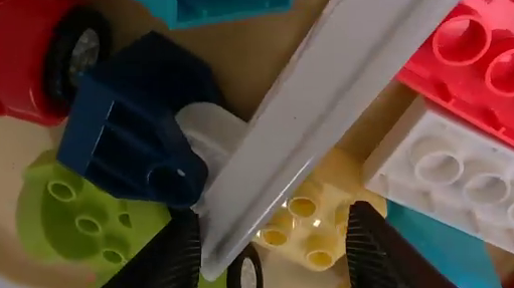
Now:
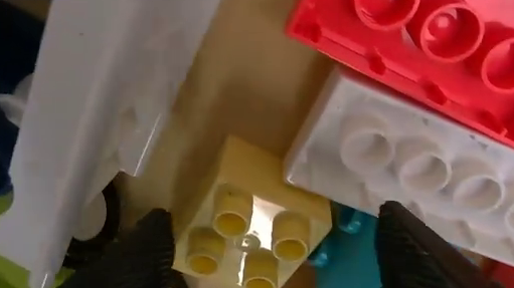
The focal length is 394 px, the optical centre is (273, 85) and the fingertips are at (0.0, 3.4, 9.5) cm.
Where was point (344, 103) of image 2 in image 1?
[426, 130]
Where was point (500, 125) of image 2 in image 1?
out of view
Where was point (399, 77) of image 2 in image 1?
[464, 105]
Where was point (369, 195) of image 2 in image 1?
[434, 201]
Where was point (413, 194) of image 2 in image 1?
[472, 204]
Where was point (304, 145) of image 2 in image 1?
[386, 160]
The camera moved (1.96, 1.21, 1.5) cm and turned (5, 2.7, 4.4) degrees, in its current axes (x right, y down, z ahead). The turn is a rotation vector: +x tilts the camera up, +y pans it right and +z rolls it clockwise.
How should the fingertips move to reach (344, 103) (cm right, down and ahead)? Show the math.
Same point in image 1: (426, 130)
Lens distortion: small
Corrected for the turn = (426, 130) rotated by (-5, -2.7, -4.4) degrees = (411, 153)
Disparity in x = 411 − 344 = 67 px
Pixels from centre = 411 − 273 = 138 px
Depth = (focal length × move right − pixels from centre × move ahead) / disparity = (394 × 1.96 − 138 × 1.5) / 67 = (772.24 − 207) / 67 = 565.24 / 67 = 8.4 cm
Right of the camera = (x − centre x) × depth / focal length = (344 − 273) × 8.4 / 394 = 1.5 cm
Down from the camera = (y − centre y) × depth / focal length = (103 − 85) × 8.4 / 394 = 0.4 cm
Offset = (right, down, depth) − fingertips = (1.5, 0.4, 8.4) − (0.0, 3.4, 9.5) = (1.5, -3.0, -1.1) cm
Between the fingers? no
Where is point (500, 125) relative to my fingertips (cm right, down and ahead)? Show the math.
Same point in image 1: out of view, so can't triangulate
Estimated depth ≈ 9.1 cm
Right of the camera = (x − centre x) × depth / focal length = (500 − 273) × 9.1 / 394 = 5.2 cm
Down from the camera = (y − centre y) × depth / focal length = (125 − 85) × 9.1 / 394 = 0.9 cm
Offset = (right, down, depth) − fingertips = (5.2, 0.9, 9.1) − (0.0, 3.4, 9.5) = (5.2, -2.5, -0.4) cm
Between the fingers? no
